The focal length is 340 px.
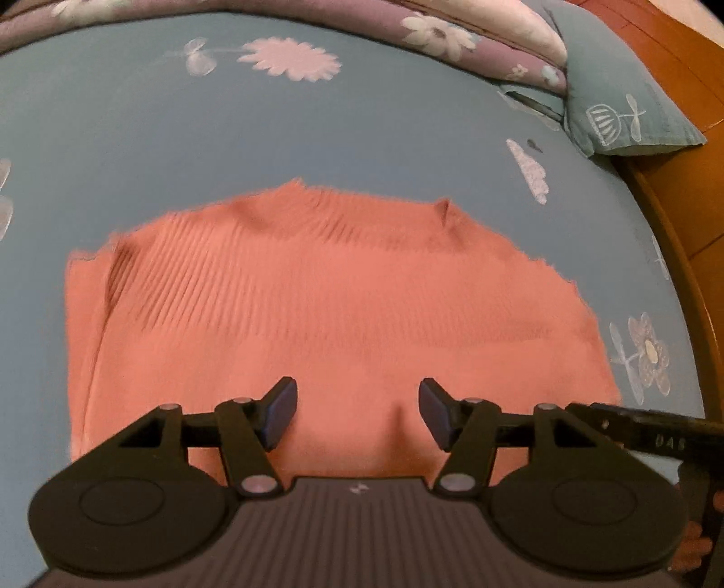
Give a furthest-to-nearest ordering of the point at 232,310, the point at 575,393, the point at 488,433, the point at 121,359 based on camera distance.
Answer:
the point at 575,393, the point at 232,310, the point at 121,359, the point at 488,433

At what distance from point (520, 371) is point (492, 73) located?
0.66 metres

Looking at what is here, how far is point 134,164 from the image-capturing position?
23.8 cm

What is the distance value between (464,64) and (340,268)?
0.61 metres

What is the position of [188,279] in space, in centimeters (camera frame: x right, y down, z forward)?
(-11.1, -1.6, 20.0)

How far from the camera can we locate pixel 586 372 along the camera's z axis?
0.912ft

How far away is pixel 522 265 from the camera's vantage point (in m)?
0.32

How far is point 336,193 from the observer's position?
286 millimetres

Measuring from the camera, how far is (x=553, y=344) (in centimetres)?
27.7

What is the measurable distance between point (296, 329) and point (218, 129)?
0.742 feet

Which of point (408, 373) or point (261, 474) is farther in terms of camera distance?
point (408, 373)

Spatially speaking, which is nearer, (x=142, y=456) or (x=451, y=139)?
(x=142, y=456)

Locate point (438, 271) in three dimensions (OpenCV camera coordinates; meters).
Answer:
(0.066, -0.028, 0.276)

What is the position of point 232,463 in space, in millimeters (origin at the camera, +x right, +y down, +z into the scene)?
(-28, 35, 66)

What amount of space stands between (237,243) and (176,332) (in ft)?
0.26

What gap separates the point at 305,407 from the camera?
0.632ft

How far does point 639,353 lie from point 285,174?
1.741ft

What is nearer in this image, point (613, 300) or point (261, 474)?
point (261, 474)

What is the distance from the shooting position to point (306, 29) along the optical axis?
447 millimetres

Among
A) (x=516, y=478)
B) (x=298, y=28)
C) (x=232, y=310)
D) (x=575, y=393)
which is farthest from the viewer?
(x=298, y=28)

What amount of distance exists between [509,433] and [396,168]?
0.31m

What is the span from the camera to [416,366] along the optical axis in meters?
0.23

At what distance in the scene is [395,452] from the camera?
19.7cm
